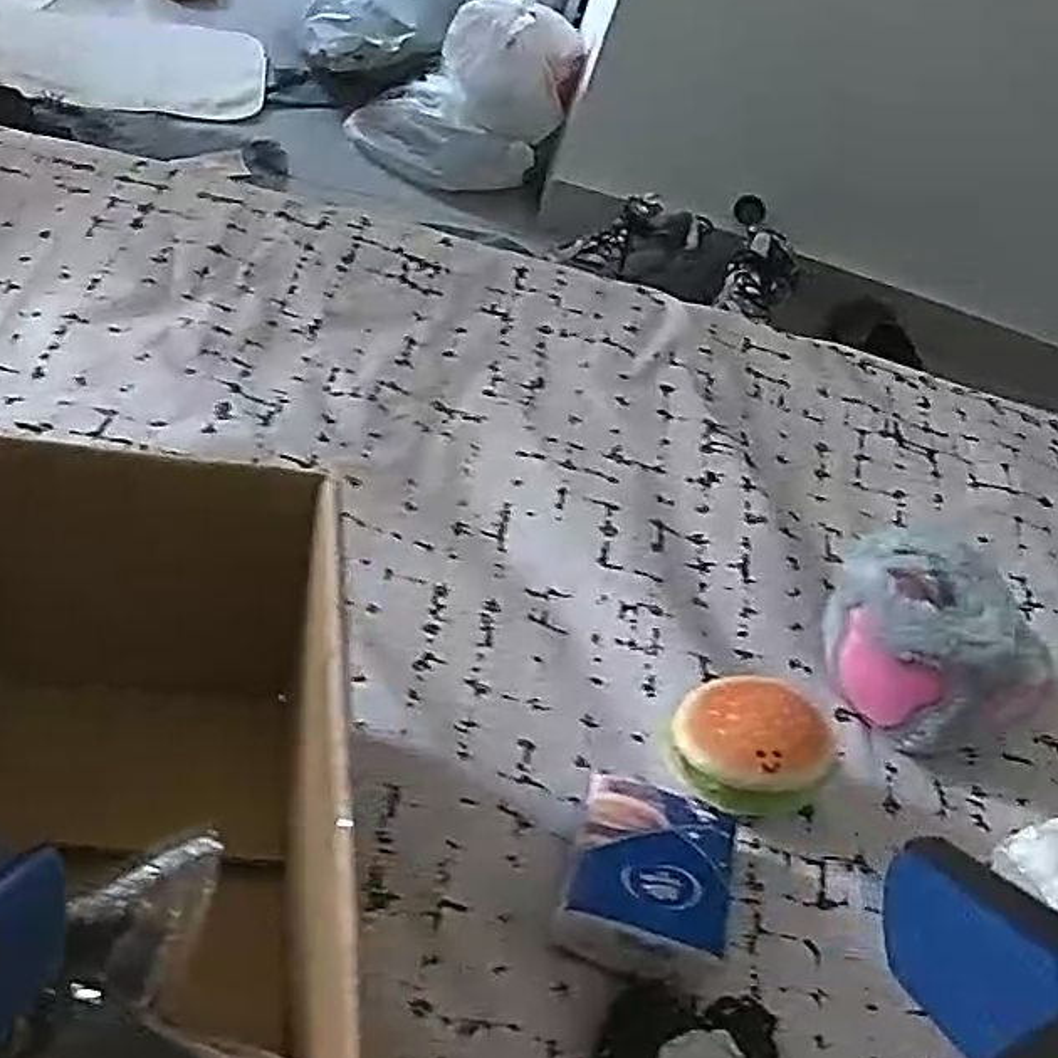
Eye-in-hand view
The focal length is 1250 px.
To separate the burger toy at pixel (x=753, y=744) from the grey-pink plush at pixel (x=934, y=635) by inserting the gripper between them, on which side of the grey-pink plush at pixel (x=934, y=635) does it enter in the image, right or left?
left

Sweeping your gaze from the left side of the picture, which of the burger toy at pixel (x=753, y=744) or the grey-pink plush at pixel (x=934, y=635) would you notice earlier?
the burger toy

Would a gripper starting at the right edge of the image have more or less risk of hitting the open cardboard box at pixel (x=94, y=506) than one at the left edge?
less

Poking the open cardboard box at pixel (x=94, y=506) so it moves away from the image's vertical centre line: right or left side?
right

